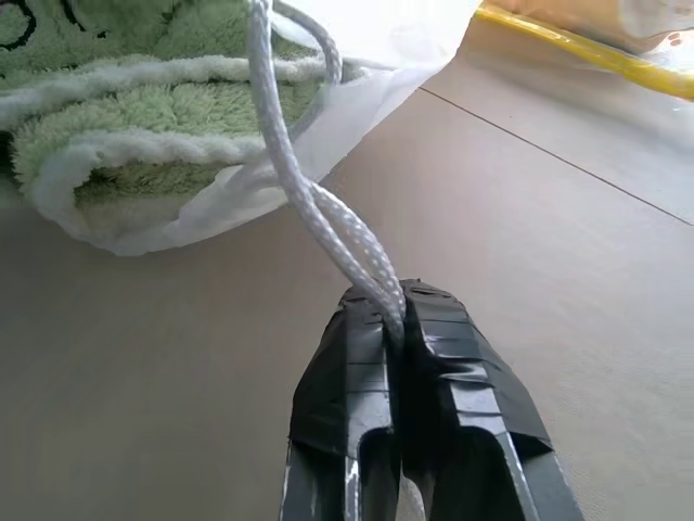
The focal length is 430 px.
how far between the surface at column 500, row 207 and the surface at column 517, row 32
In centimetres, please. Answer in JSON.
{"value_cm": 17.8}

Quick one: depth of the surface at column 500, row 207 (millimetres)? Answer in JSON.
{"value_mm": 185}

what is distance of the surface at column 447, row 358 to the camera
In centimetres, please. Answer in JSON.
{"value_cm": 6.3}

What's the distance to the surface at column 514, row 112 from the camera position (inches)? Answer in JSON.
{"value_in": 9.2}

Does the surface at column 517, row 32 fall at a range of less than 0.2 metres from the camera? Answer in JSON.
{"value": false}

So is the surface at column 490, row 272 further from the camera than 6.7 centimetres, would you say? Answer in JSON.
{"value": true}

